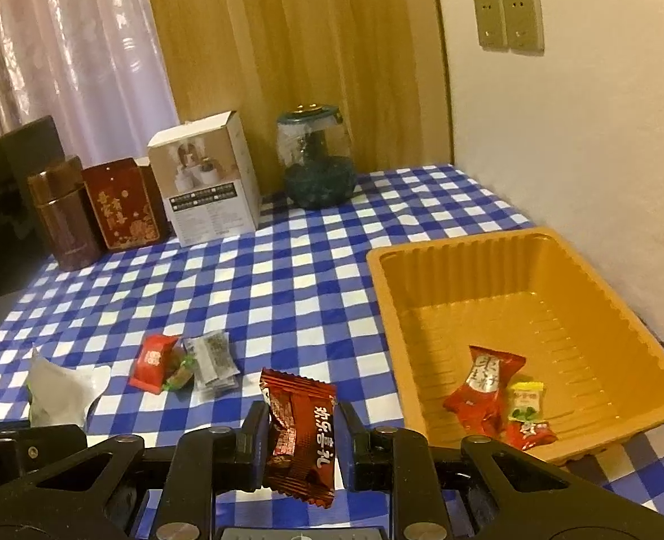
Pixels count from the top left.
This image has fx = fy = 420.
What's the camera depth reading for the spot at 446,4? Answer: 65.8 centimeters
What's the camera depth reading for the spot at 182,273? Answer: 60.7 centimeters
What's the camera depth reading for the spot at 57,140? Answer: 96.3 centimeters
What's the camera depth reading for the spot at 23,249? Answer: 83.4 centimeters
